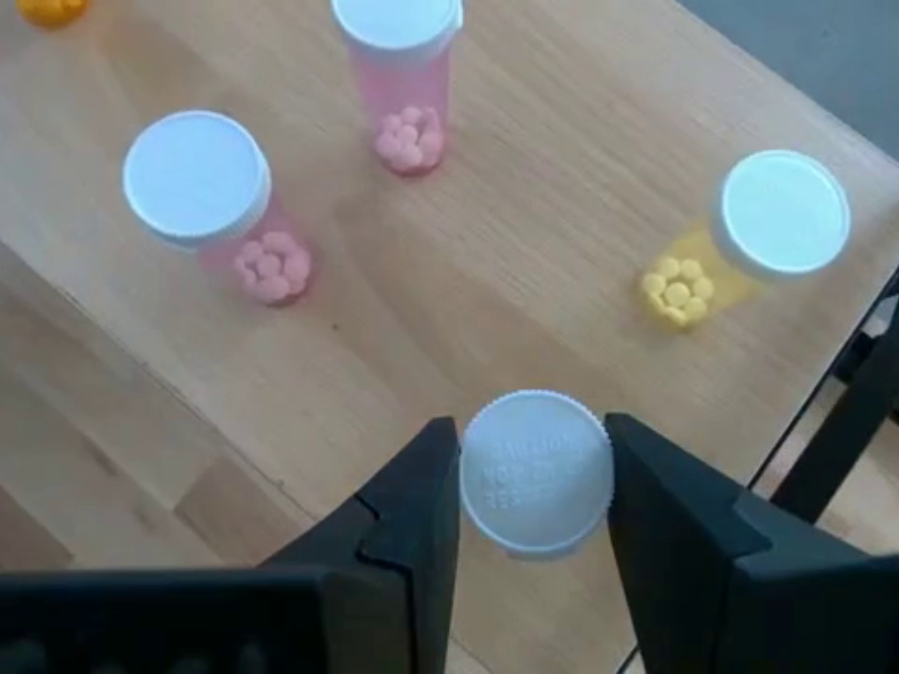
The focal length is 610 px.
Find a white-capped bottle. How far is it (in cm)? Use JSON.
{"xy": [534, 474], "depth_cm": 9.9}
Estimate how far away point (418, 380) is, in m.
0.171
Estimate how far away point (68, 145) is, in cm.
17.9
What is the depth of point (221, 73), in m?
0.186
